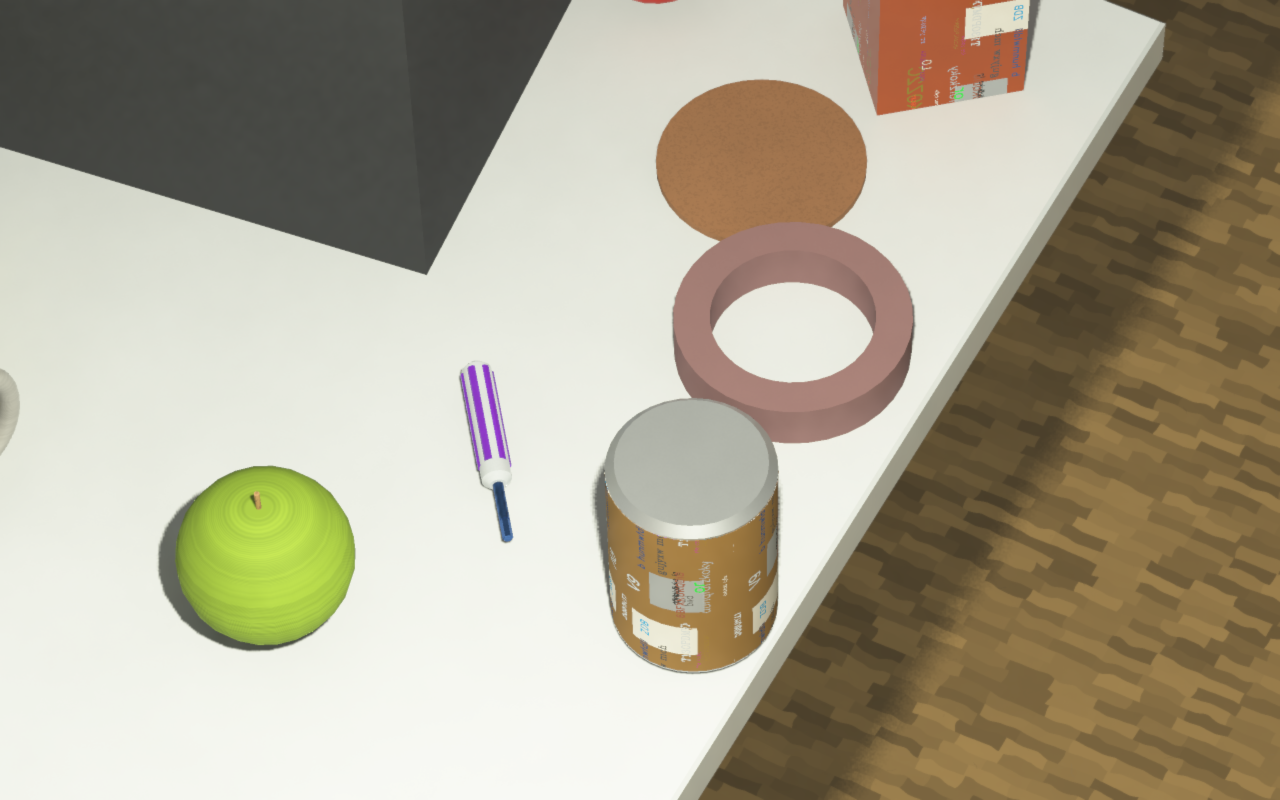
1. Depth reading at the surface at x=316, y=459? Roughly is fine. Don't use digits.
Two hundred twenty centimetres.
2. Is the can seen at x=692, y=534 in excess of 80 centimetres from the lens? (Y/N)
Y.
3. What's the camera depth reading for the surface at x=872, y=361? Roughly is fine. Don't use digits.
Two hundred twenty centimetres.
